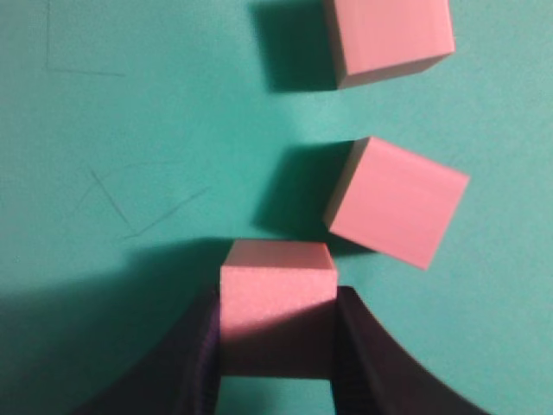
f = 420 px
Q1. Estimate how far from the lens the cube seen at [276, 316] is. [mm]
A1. Its depth is about 108 mm.

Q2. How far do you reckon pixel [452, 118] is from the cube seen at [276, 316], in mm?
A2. About 91 mm, straight-line.

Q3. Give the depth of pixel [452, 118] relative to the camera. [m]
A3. Estimated at 0.146 m.

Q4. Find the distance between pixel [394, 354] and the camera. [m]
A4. That's 0.083 m.

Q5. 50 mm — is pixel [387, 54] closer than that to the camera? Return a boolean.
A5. False

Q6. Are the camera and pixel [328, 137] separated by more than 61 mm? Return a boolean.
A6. True

